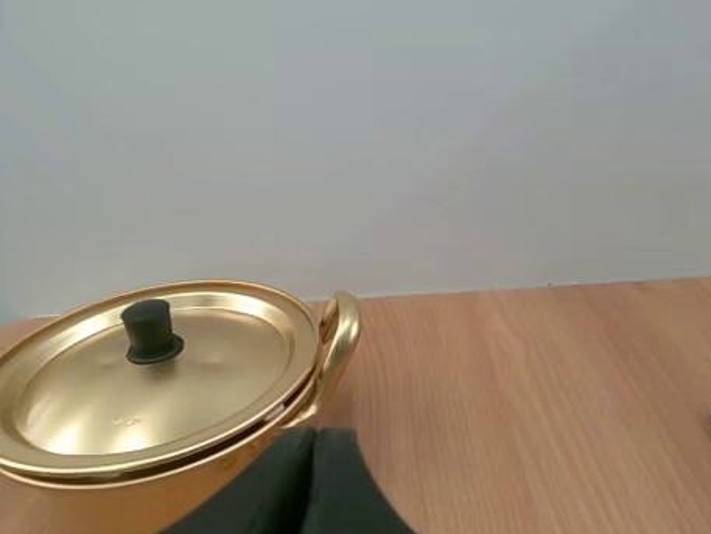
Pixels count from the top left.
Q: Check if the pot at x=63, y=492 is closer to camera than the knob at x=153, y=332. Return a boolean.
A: True
